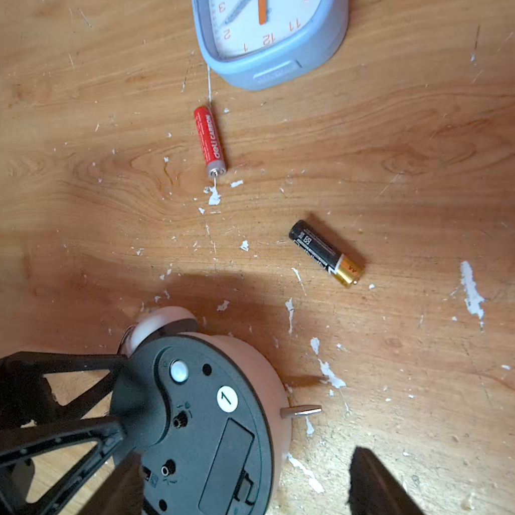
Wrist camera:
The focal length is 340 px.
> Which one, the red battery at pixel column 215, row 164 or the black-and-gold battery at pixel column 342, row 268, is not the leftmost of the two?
The black-and-gold battery.
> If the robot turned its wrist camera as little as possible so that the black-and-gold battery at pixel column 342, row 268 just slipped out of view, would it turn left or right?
Left.
